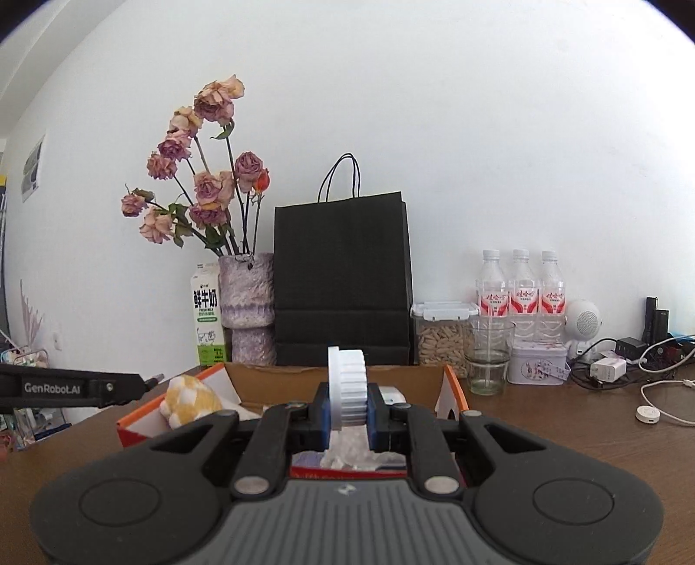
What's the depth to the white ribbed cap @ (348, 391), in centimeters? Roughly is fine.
11 centimeters.
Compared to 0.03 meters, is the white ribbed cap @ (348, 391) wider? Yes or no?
No.
